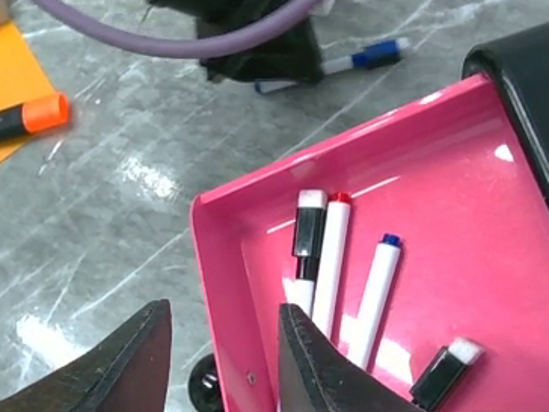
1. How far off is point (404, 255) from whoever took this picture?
25.6 centimetres
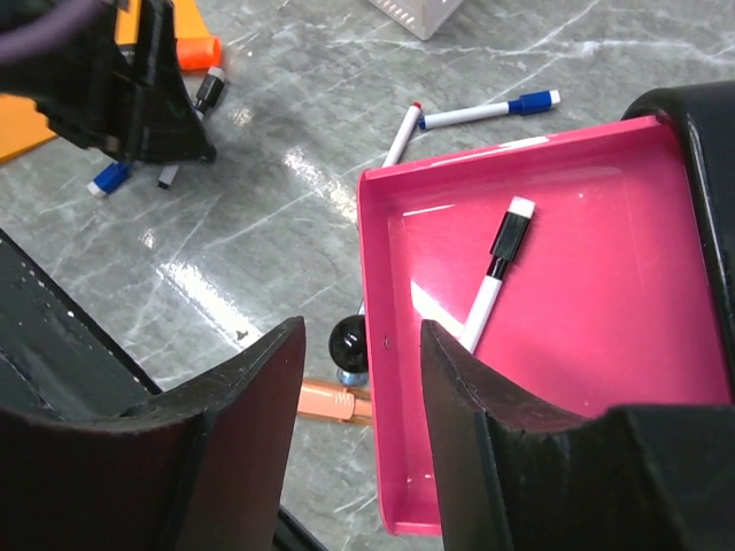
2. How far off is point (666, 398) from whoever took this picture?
19.9 centimetres
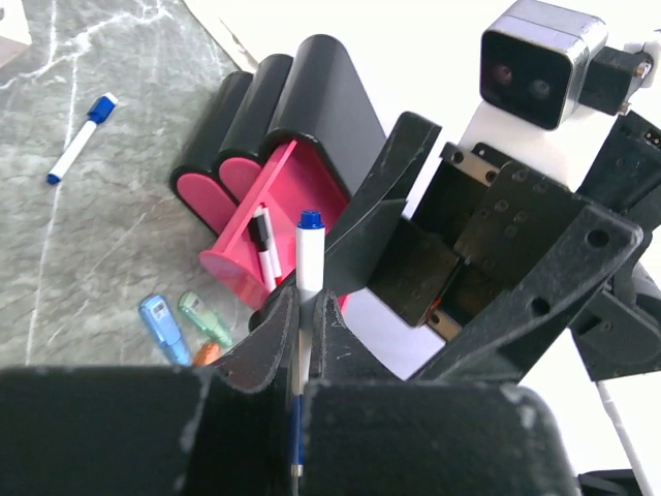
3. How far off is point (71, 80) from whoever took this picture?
35.8 centimetres
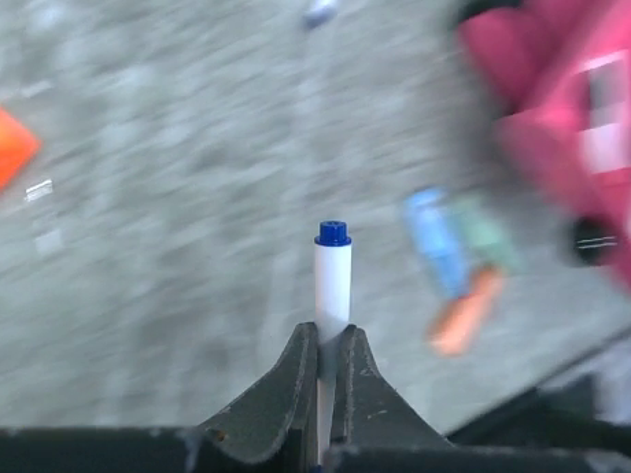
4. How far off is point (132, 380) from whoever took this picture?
27.1 centimetres
